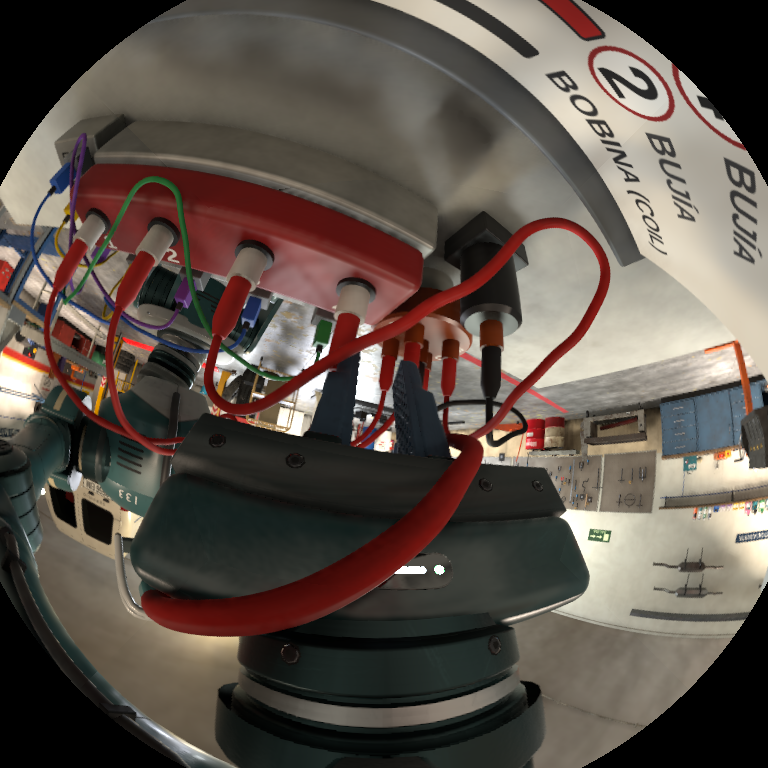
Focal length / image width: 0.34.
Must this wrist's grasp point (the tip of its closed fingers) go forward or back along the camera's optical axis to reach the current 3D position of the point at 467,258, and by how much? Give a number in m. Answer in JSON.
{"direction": "forward", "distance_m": 0.054}

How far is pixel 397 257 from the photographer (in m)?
0.168

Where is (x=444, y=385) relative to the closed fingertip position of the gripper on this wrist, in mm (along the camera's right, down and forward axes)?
(68, 10, 116)

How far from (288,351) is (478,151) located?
10.219 ft

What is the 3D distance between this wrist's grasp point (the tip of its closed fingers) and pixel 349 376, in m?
0.037

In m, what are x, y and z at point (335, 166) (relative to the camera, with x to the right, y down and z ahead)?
(-0.038, -0.171, 0.152)

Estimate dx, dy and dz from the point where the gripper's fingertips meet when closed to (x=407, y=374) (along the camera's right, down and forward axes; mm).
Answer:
(16, 4, -17)

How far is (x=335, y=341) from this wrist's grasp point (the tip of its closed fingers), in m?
0.035

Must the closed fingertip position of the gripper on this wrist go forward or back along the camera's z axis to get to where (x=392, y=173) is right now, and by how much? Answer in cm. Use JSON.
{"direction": "forward", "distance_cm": 1.9}

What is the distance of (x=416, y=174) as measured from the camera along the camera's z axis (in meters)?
0.169

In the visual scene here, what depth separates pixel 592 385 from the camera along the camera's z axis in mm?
2413

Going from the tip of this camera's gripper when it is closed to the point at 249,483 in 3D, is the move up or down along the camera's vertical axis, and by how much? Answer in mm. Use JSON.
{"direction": "down", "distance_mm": 30}

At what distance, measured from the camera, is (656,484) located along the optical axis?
223.2cm

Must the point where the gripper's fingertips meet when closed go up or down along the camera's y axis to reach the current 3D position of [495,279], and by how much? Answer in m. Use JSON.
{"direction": "up", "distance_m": 0.075}

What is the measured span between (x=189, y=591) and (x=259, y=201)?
188 mm

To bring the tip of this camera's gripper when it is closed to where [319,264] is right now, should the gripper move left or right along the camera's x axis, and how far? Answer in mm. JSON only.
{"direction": "left", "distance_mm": 40}

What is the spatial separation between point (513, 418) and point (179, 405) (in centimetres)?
525.4

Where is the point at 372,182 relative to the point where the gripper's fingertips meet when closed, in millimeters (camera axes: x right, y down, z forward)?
(-5, -154, 13)

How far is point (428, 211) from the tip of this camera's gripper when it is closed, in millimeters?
151

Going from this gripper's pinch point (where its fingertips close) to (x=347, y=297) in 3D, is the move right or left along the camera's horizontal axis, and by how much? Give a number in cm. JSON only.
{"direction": "left", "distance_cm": 2.1}
